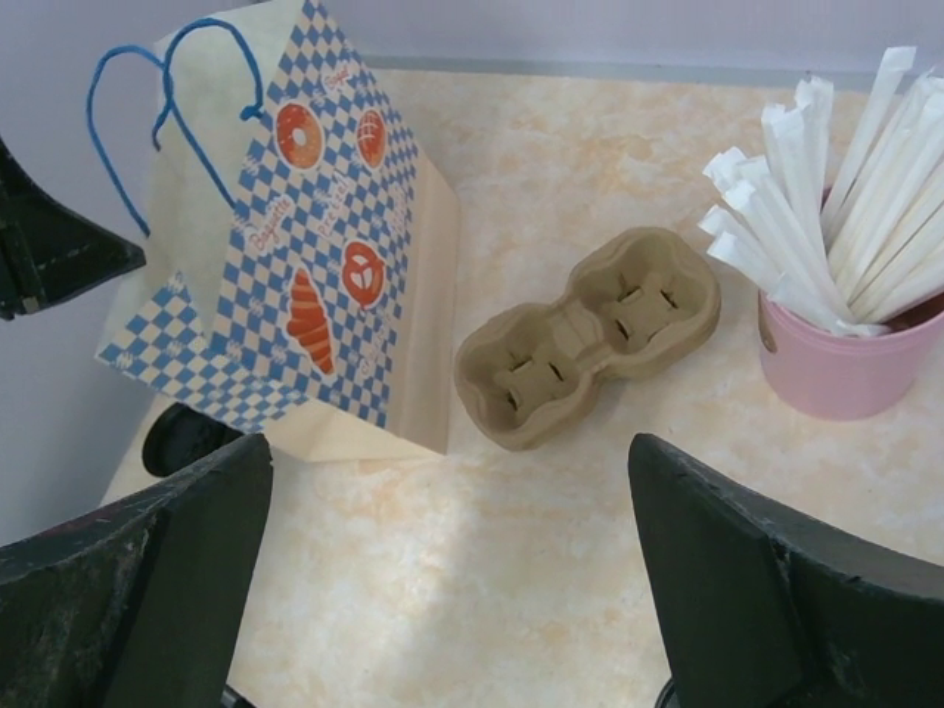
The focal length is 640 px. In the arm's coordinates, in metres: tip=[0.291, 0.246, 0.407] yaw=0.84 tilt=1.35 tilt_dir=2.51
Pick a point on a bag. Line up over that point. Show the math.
Bag: pixel (276, 323)
Going straight down, the gripper lands at: (662, 600)
Error right in the image ≈ -0.197 m
Error up in the image ≈ 0.157 m
Image right, in the arm's axes = (cos(yaw), sin(yaw)) = (cos(0.84), sin(0.84)) = (0.667, 0.745)
Image up, in the arm's axes = (-sin(yaw), cos(yaw)) = (-0.745, 0.667)
Move = error right × image right + error up × image up = -0.197 × (0.667, 0.745) + 0.157 × (-0.745, 0.667) = (-0.248, -0.042) m
Target = tip + move = (0.291, 0.246) + (-0.248, -0.042) = (0.043, 0.204) m
Distance to move = √((-0.248)² + (-0.042)²) = 0.252 m
Already lined up (within 0.02 m)? 0.252 ≥ 0.02, so no
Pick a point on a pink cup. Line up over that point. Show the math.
Pink cup: pixel (841, 376)
Going straight down, the gripper lands at: (662, 600)
Error right in the image ≈ 0.136 m
Error up in the image ≈ 0.116 m
Image right, in the arm's axes = (cos(yaw), sin(yaw)) = (cos(0.84), sin(0.84)) = (0.667, 0.745)
Image up, in the arm's axes = (-sin(yaw), cos(yaw)) = (-0.745, 0.667)
Move = error right × image right + error up × image up = 0.136 × (0.667, 0.745) + 0.116 × (-0.745, 0.667) = (0.004, 0.179) m
Target = tip + move = (0.291, 0.246) + (0.004, 0.179) = (0.295, 0.425) m
Distance to move = √(0.004² + 0.179²) = 0.179 m
Already lined up (within 0.02 m)? 0.179 ≥ 0.02, so no
